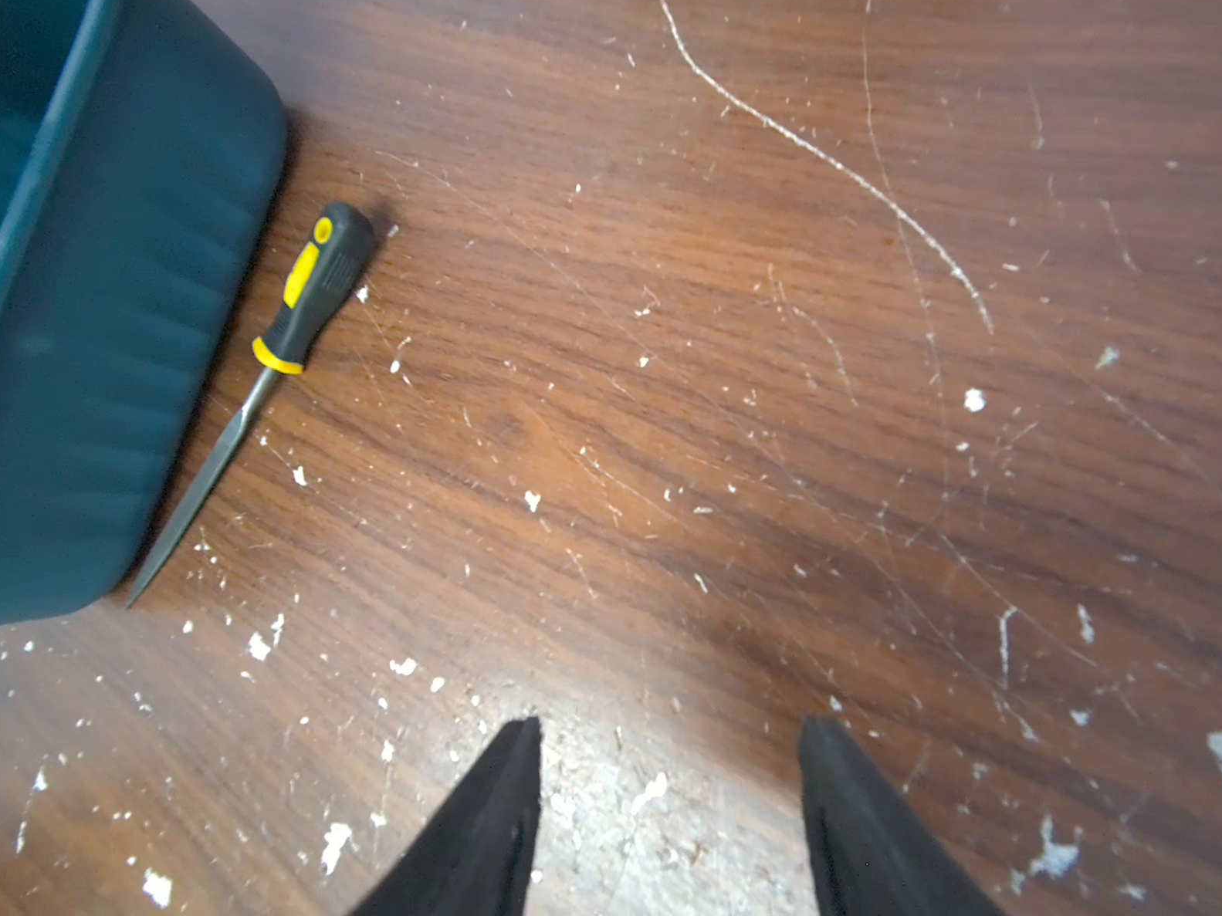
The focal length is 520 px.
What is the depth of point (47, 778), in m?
0.212
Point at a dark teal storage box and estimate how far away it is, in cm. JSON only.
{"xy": [86, 123], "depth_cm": 15.8}
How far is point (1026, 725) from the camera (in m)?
0.115
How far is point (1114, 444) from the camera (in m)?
0.119
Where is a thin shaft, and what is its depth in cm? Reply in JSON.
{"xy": [225, 447], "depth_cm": 20.8}
